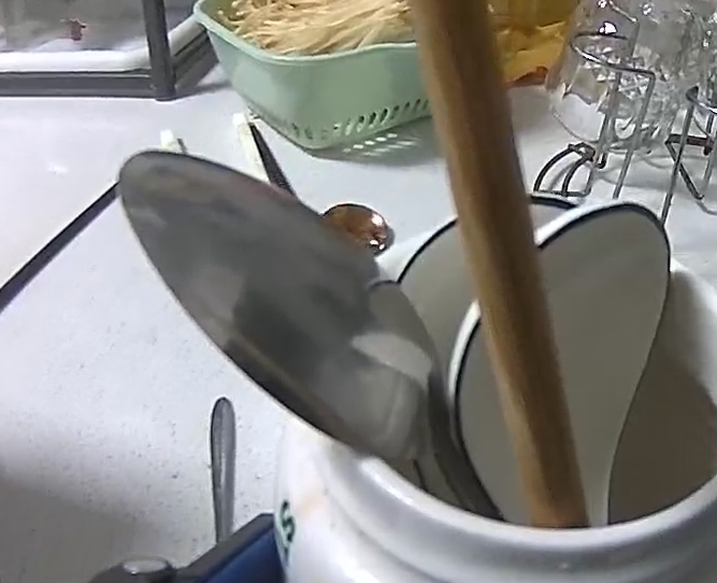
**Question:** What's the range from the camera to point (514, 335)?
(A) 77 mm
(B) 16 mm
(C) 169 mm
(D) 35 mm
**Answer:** A

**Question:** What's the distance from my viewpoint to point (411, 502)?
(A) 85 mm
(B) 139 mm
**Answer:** A

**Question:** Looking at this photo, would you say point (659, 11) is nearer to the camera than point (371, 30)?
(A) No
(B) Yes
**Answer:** B

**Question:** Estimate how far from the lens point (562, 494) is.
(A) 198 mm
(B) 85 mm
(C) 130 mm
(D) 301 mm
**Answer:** B

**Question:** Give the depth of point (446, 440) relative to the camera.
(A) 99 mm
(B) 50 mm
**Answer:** A

